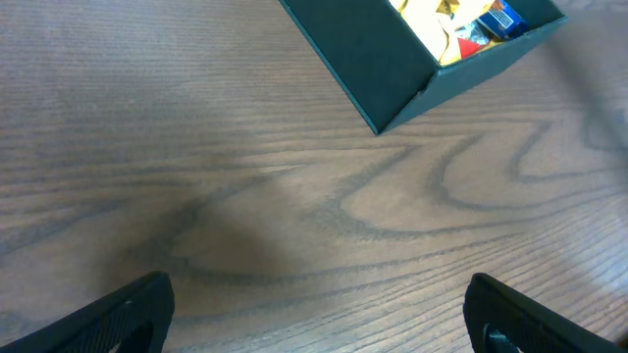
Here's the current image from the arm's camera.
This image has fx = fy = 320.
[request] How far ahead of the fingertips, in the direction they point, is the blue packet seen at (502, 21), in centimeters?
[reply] The blue packet seen at (502, 21): 25.8 centimeters.
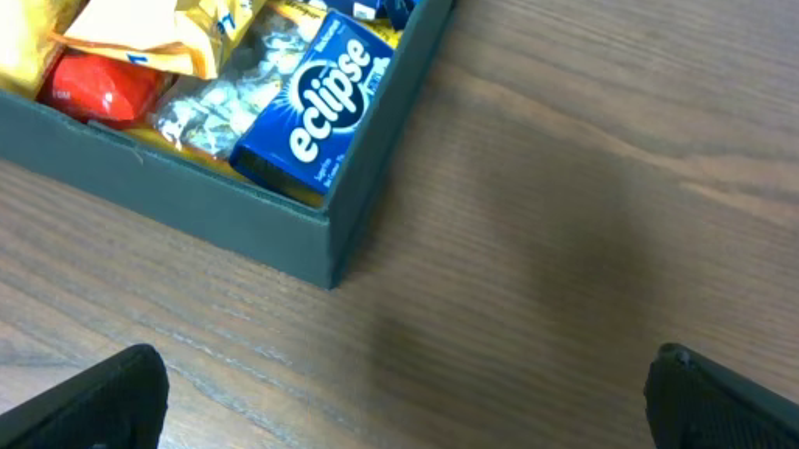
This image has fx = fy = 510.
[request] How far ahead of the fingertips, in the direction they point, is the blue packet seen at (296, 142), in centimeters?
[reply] The blue packet seen at (296, 142): 9.3 centimeters.
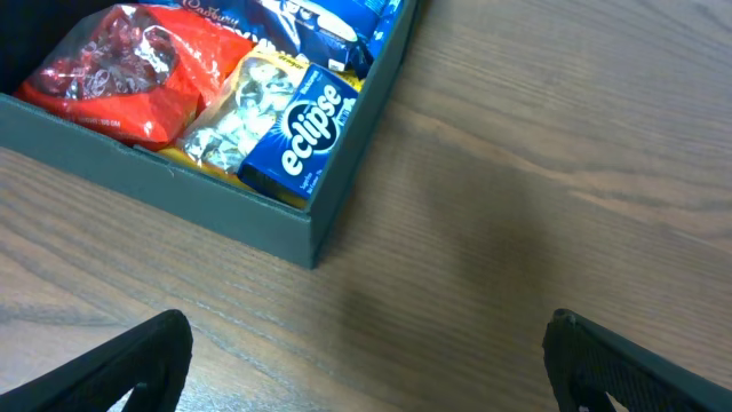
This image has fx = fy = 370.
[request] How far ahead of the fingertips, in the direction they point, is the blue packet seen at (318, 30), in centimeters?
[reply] The blue packet seen at (318, 30): 16.4 centimeters.
